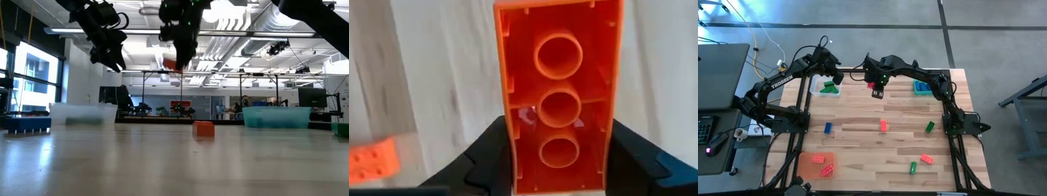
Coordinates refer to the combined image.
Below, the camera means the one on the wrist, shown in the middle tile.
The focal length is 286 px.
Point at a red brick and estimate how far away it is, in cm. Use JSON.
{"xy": [560, 88], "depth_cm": 8.1}
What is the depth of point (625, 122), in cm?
28.4
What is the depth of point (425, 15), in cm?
26.6
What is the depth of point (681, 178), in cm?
6.1
